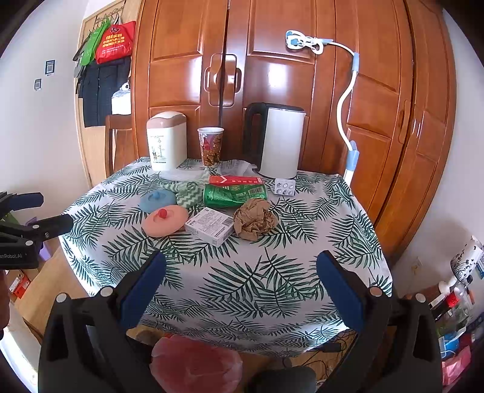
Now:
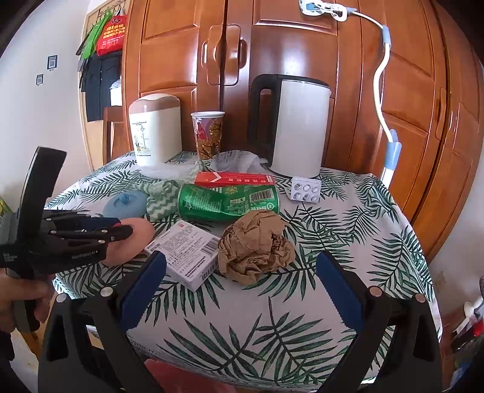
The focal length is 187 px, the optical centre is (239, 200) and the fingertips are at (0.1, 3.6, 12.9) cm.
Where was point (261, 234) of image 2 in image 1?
[258, 210]
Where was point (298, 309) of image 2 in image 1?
[282, 252]
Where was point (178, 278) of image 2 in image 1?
[209, 240]
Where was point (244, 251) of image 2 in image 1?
[249, 219]
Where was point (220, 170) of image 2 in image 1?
[224, 174]
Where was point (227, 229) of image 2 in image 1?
[238, 209]
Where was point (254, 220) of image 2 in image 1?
[253, 203]
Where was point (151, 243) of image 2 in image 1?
[188, 220]
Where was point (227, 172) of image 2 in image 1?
[230, 176]
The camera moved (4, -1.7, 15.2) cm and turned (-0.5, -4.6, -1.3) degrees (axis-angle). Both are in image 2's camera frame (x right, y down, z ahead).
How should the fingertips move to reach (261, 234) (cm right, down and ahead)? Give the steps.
In image 1: (258, 210)
Lens distortion: small
Without the rotation = (258, 210) rotated by (0.5, 4.6, 1.3) degrees = (273, 209)
Disparity in y = 209 − 234 = -25 px
Pixels from centre = 209 − 200 = 9 px
Depth = (focal length × move down − pixels from centre × move ahead) / disparity = (187 × (-1.7) − 9 × 15.2) / (-25) = (-317.9 − 136.8) / (-25) = -454.7 / (-25) = 18.2 cm
Right of the camera = (x − centre x) × depth / focal length = (261 − 239) × 18.2 / 187 = 2.1 cm
Down from the camera = (y − centre y) × depth / focal length = (234 − 200) × 18.2 / 187 = 3.3 cm
Offset = (right, down, depth) − fingertips = (2.1, 3.3, 18.2) − (0.1, 3.6, 12.9) = (2.0, -0.3, 5.3) cm
Between the fingers? no
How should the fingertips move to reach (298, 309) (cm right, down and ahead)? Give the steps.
In image 1: (282, 252)
Lens distortion: too large to triangulate
Depth by eye ≈ 15.9 cm
Right of the camera ≈ 6.0 cm
Down from the camera ≈ 11.1 cm
Offset = (right, down, depth) − fingertips = (6.0, 11.1, 15.9) − (0.1, 3.6, 12.9) = (5.9, 7.5, 3.0) cm
Between the fingers? no
